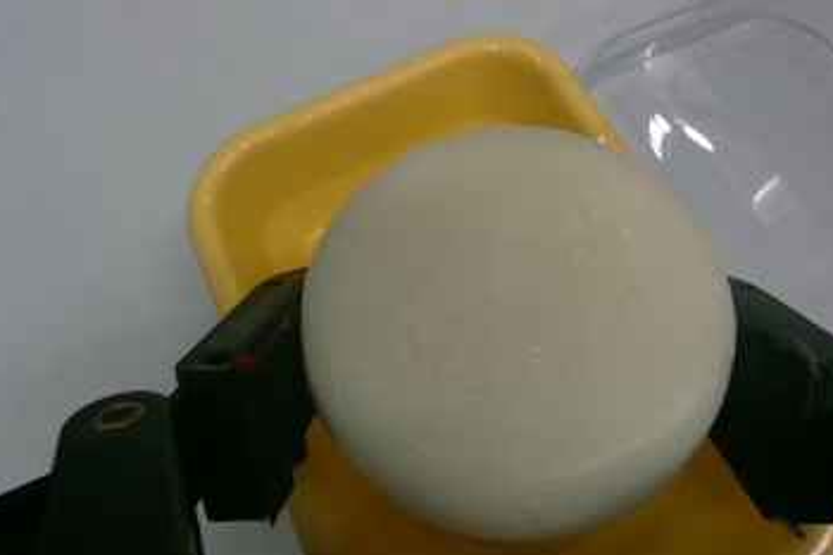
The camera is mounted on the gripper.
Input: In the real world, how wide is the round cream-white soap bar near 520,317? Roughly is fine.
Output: It's about 2 in across.
